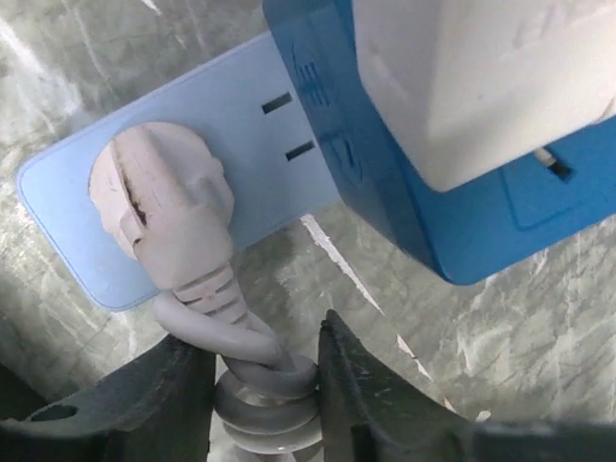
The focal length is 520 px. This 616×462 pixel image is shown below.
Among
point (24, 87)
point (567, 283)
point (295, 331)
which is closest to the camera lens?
point (24, 87)

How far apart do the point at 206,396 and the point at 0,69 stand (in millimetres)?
100

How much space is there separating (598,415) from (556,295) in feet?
0.246

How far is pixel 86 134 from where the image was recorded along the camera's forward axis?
0.403ft

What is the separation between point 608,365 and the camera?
8.91 inches

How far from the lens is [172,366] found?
0.314 ft

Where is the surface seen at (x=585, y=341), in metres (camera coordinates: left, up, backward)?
(-0.116, -0.046, -0.218)

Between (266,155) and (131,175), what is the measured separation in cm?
3.6

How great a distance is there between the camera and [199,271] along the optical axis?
0.108m

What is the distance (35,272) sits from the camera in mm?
152

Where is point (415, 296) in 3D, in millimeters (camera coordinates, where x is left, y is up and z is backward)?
(-39, -24, -189)

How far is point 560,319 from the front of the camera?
0.211 meters

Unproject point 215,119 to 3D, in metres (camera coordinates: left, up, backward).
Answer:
(0.023, 0.027, -0.127)

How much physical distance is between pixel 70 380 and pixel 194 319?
3.32 inches

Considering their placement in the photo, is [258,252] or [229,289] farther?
[258,252]

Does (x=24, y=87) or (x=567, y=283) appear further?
(x=567, y=283)

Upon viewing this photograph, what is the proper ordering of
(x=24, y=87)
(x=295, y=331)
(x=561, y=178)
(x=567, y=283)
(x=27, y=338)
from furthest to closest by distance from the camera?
(x=567, y=283) → (x=295, y=331) → (x=27, y=338) → (x=24, y=87) → (x=561, y=178)

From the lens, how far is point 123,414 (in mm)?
72

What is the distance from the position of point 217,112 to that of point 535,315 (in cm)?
15.1

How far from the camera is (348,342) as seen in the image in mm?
113

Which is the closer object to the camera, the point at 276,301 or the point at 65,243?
the point at 65,243

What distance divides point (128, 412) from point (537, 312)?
177 millimetres

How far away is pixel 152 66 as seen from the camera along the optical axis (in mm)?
143
